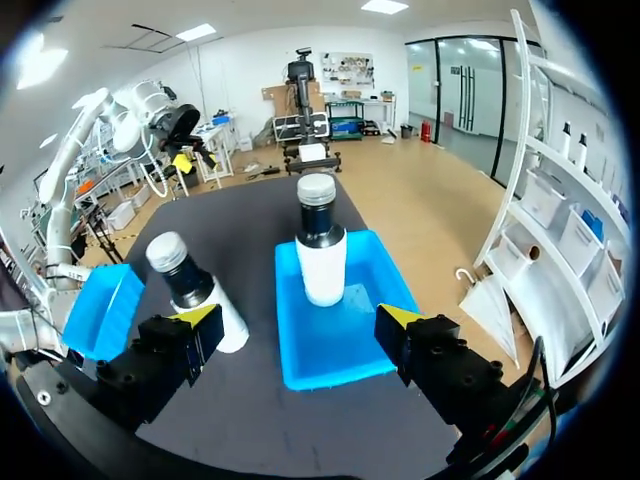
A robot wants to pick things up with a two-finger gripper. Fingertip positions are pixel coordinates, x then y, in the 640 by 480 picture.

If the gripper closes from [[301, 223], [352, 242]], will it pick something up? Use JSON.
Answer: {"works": false, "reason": "misses"}

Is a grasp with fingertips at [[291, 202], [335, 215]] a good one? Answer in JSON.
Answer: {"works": true}

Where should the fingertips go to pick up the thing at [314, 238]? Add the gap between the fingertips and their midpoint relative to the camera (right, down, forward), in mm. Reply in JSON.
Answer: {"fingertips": [[280, 209], [355, 208]], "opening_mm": 82, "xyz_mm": [9, -27, 228]}

